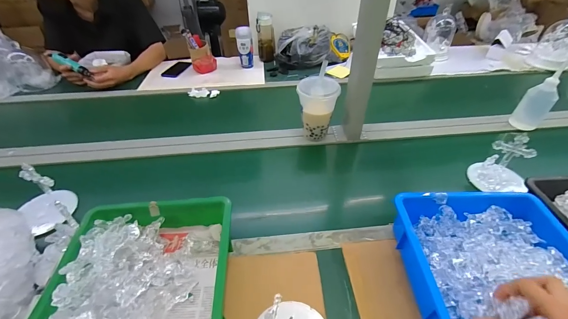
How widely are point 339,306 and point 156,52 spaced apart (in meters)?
1.20

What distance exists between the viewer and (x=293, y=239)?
0.56 meters

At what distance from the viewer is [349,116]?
0.77 m

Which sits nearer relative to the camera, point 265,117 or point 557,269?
point 557,269

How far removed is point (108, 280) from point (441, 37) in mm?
1467

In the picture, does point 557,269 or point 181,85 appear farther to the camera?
point 181,85

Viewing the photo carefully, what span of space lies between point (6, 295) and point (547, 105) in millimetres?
1313

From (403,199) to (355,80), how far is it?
340mm

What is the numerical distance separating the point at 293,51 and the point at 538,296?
105.9 cm

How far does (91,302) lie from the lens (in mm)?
422

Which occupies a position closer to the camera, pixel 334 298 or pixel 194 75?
pixel 334 298

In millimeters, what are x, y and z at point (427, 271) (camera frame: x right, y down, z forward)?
(223, 175, 416)

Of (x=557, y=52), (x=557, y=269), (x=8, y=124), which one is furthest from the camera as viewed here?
(x=557, y=52)

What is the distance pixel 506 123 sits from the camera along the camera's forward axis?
2.805ft

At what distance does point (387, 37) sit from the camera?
1.10 metres

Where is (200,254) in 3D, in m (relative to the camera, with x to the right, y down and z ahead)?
(-0.164, 0.187, 0.530)

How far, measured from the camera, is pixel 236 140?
3.545 ft

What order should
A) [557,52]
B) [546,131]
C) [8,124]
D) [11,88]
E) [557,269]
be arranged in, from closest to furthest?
[557,269], [11,88], [8,124], [557,52], [546,131]

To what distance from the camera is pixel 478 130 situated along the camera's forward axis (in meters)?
0.91

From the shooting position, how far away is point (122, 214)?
1.700 feet

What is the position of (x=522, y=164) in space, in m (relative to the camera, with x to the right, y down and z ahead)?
(1.417, 0.032, 1.589)

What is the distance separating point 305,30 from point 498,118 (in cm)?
77.9

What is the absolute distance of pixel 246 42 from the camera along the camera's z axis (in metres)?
1.11
